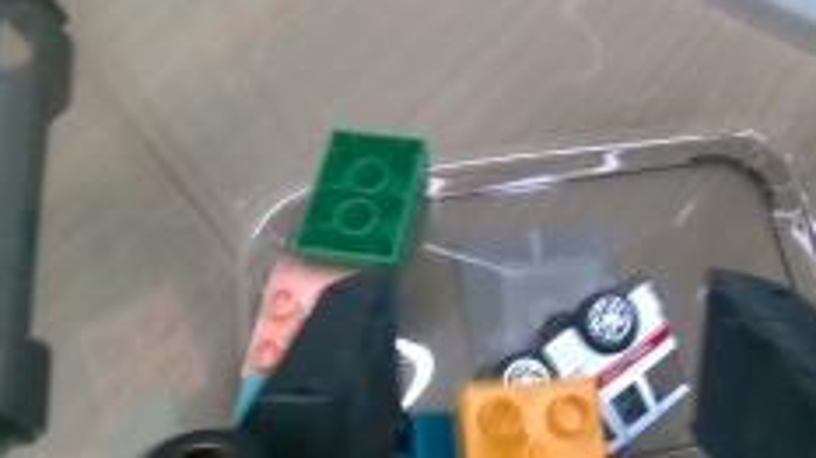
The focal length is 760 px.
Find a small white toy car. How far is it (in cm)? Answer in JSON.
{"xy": [611, 347], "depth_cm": 20.2}
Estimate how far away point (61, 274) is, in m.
0.148
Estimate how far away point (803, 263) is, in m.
0.259
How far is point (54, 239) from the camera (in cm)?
14.8
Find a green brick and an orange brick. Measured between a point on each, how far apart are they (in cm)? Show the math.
Green brick: pixel (362, 194), depth ≈ 24.5 cm
Orange brick: pixel (530, 438), depth ≈ 18.8 cm
Gap across the image ≈ 8.5 cm
Depth gap = 24.5 - 18.8 = 5.7 cm
Straight-line distance = √(gap across the image² + depth gap²) = √(8.5² + 5.7²) = 10.2 cm
